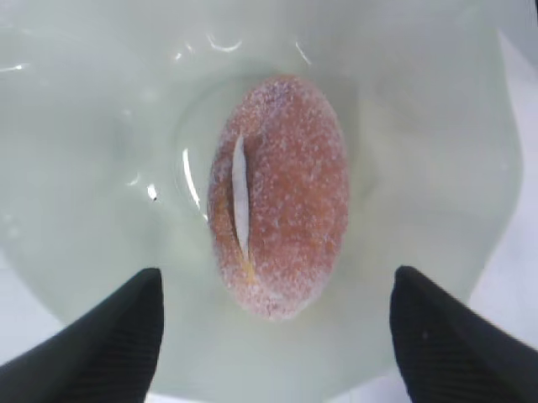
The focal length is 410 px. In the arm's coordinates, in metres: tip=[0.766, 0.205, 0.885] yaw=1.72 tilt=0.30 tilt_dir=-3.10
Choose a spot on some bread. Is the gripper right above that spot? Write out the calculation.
Bread: pixel (279, 198)
Spot straight below the gripper: (272, 258)
Offset right in the image: about 0.003 m
Offset up in the image: about 0.024 m
Image right, in the arm's axes = (cos(yaw), sin(yaw)) = (cos(1.72), sin(1.72)) = (-0.149, 0.989)
Image up, in the arm's axes = (-sin(yaw), cos(yaw)) = (-0.989, -0.149)
Move = offset right * image right + offset up * image up = 0.003 * (-0.149, 0.989) + 0.024 * (-0.989, -0.149) = (-0.024, -0.001) m
New position = tip + move = (0.766, 0.205) + (-0.024, -0.001) = (0.742, 0.204) m
Distance to move = sqrt((-0.024)^2 + (-0.001)^2) = 0.024 m
Lined up (within 0.02 m)? 0.024 >= 0.02, so no
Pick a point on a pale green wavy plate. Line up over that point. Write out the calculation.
Pale green wavy plate: pixel (84, 168)
Spot straight below the gripper: (272, 258)
Offset right in the image: about -0.087 m
Offset up in the image: about 0.034 m
Image right, in the arm's axes = (cos(yaw), sin(yaw)) = (cos(1.72), sin(1.72)) = (-0.149, 0.989)
Image up, in the arm's axes = (-sin(yaw), cos(yaw)) = (-0.989, -0.149)
Move = offset right * image right + offset up * image up = -0.087 * (-0.149, 0.989) + 0.034 * (-0.989, -0.149) = (-0.021, -0.091) m
New position = tip + move = (0.766, 0.205) + (-0.021, -0.091) = (0.745, 0.114) m
Distance to move = sqrt((-0.021)^2 + (-0.091)^2) = 0.093 m
Already lined up (within 0.02 m)? 0.093 >= 0.02, so no
